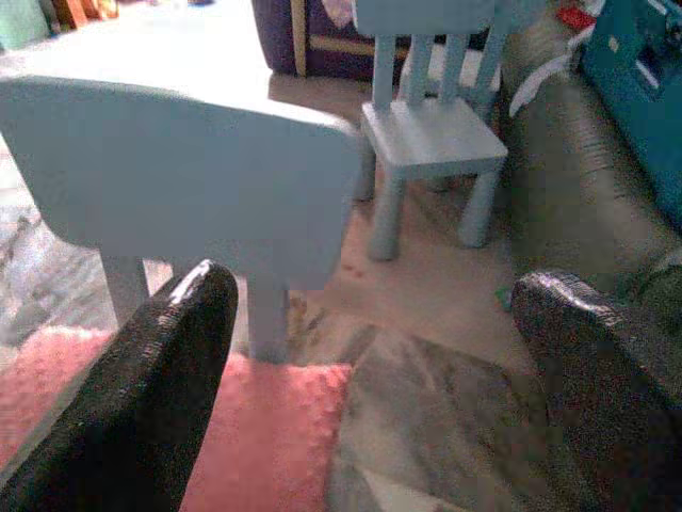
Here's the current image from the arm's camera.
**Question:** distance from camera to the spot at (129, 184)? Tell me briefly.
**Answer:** Its depth is about 0.435 m.

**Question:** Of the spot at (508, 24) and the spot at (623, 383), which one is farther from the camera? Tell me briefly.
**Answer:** The spot at (508, 24), I'd say.

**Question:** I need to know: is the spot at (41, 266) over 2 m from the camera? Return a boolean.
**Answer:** False

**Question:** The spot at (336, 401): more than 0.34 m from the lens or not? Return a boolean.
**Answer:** True

